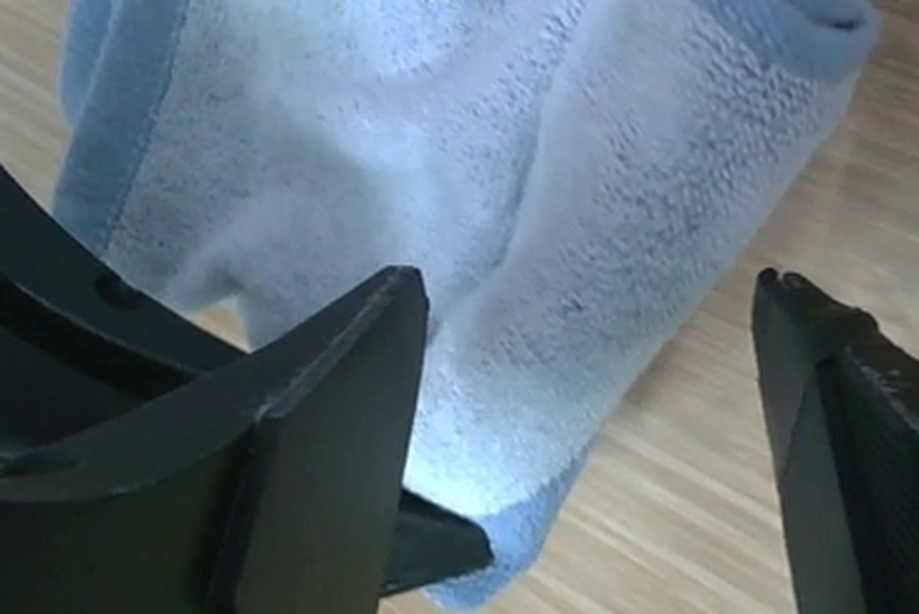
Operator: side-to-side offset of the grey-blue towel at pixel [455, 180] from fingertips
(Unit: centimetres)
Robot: Left 2.7 centimetres.
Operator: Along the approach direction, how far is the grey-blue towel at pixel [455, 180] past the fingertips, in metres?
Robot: 0.043 metres.
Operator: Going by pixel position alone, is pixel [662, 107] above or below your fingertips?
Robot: Above.
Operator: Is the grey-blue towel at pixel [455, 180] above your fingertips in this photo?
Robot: Yes.
